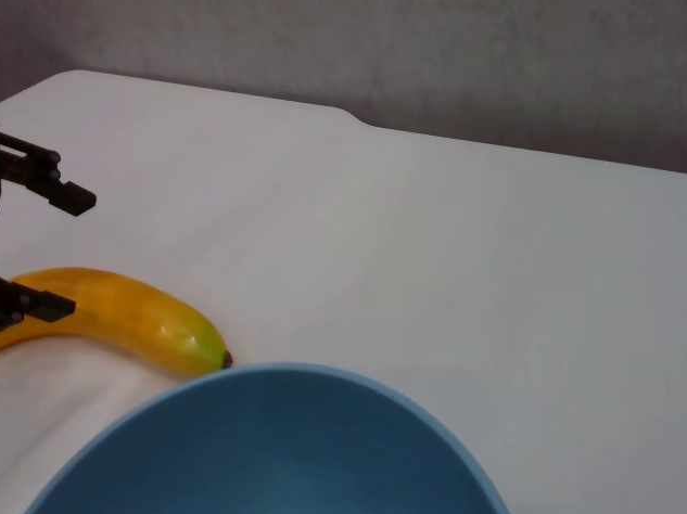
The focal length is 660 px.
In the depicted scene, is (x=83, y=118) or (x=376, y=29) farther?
(x=83, y=118)

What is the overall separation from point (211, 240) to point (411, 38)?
249 millimetres

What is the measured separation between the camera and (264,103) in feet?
2.18

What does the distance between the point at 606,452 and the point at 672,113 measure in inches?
11.54

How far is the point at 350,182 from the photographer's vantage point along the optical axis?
0.52 metres

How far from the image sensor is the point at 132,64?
0.78 m

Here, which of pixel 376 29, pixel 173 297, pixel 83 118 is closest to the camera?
pixel 173 297

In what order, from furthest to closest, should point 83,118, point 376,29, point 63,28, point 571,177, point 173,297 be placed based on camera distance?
1. point 63,28
2. point 83,118
3. point 376,29
4. point 571,177
5. point 173,297

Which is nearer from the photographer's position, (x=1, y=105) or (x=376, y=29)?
(x=376, y=29)

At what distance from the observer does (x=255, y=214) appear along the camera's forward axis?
1.641 ft

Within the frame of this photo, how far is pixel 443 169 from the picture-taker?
0.52 m

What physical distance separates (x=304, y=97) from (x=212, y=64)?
119mm

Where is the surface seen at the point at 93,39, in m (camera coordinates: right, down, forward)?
(-0.296, -0.258, 0.791)

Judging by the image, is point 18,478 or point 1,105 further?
point 1,105

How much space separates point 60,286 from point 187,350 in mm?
100

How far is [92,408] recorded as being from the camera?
362 mm

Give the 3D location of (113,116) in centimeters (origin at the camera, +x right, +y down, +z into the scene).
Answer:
(-23.5, -14.4, 68.1)

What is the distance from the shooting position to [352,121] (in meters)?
0.61

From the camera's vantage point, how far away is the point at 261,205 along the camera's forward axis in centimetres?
50.9

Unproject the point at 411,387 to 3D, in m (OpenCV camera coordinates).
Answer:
(0.036, 0.069, 0.347)

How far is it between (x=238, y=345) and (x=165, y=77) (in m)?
0.48

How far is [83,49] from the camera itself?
2.669 ft

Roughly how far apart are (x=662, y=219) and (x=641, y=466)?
19.9 cm
